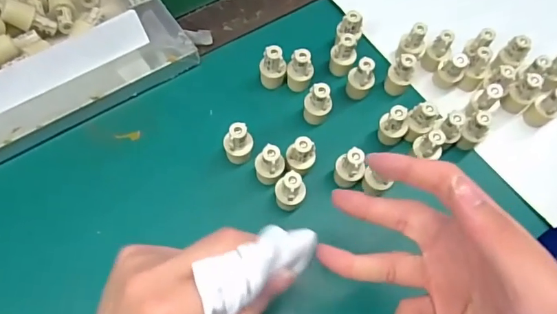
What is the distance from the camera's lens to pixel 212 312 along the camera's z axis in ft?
0.71

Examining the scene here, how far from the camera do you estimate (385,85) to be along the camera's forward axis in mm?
423

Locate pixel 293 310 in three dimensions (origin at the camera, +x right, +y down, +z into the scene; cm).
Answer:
(1.2, 11.5, 33.6)

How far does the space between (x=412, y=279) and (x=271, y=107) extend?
21.1cm

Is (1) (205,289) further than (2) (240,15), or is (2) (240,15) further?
(2) (240,15)

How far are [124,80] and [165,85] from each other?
0.119ft

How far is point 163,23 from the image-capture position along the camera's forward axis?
16.44 inches

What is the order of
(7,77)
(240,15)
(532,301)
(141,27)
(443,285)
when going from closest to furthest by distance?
(532,301) → (443,285) → (7,77) → (141,27) → (240,15)

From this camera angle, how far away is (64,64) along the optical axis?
1.253 ft

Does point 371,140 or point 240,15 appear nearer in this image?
point 371,140

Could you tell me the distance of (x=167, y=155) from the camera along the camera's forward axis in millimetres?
394

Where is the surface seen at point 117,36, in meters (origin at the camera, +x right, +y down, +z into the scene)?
(-0.144, -0.107, 0.400)

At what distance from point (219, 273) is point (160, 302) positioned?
0.03 metres

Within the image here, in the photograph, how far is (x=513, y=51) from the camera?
416mm

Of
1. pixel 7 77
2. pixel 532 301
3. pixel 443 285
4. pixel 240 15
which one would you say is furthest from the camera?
pixel 240 15

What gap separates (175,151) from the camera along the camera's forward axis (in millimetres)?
395

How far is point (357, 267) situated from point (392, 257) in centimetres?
2.1

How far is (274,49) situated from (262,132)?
0.07m

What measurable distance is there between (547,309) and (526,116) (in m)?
0.29

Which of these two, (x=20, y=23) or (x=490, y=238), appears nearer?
(x=490, y=238)

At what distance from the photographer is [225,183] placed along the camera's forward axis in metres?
0.39

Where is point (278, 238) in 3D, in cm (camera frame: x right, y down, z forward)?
(0.0, 4.5, 24.7)

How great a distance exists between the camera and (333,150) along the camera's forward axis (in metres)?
0.40
